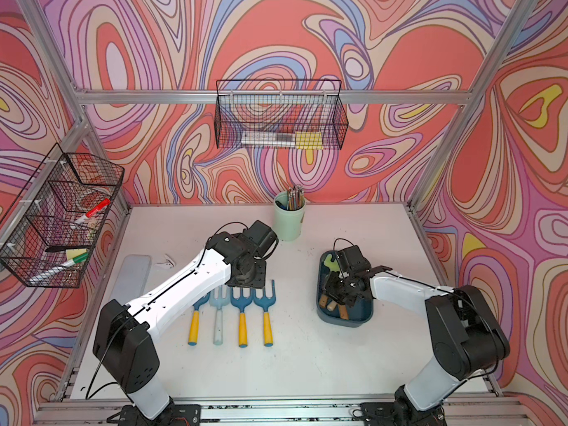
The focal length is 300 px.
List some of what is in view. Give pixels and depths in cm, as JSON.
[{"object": "pens in cup", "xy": [295, 194], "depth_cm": 101.1}, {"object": "black wire back basket", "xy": [275, 114], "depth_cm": 98.3}, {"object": "clear box in basket", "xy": [271, 139], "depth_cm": 83.6}, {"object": "black wire side basket", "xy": [46, 239], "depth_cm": 75.2}, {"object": "yellow item in basket", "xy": [314, 138], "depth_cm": 92.9}]
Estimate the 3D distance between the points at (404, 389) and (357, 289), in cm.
23.2
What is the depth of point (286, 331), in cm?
90.6
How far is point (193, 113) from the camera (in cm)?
97.7
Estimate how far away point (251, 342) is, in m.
0.877
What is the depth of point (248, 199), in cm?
125.4
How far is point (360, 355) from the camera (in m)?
0.869
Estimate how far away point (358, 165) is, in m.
1.137
